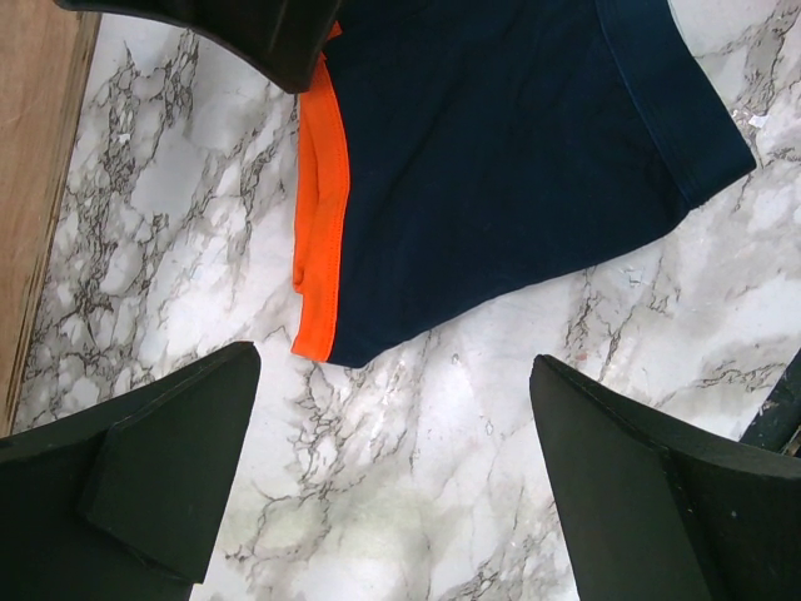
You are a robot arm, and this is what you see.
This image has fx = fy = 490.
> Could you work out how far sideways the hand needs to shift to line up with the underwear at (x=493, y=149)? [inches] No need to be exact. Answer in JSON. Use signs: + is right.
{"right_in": 2}
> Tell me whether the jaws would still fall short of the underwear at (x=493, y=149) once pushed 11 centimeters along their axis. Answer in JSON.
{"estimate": true}
